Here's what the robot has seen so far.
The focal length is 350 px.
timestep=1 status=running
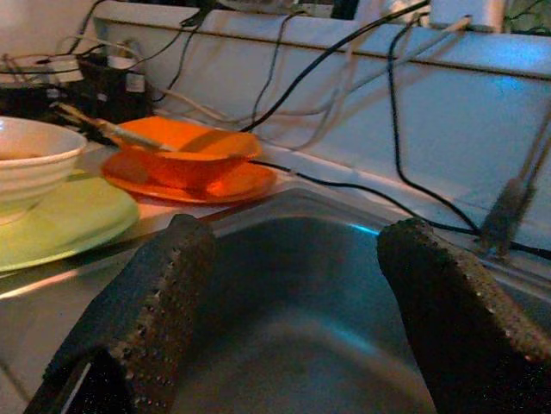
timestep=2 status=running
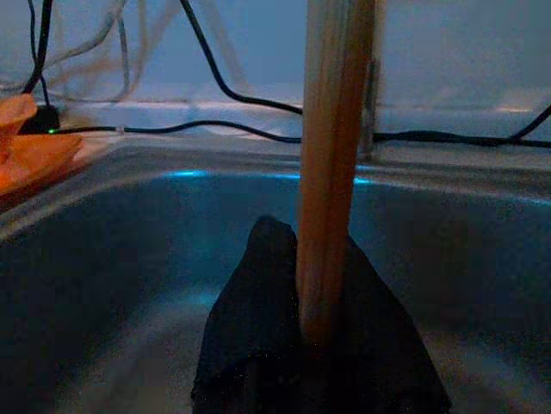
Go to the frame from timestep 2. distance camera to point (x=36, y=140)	31.9 cm
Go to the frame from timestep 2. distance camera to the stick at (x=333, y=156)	5.6 cm
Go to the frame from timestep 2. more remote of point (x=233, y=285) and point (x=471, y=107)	Point (x=471, y=107)
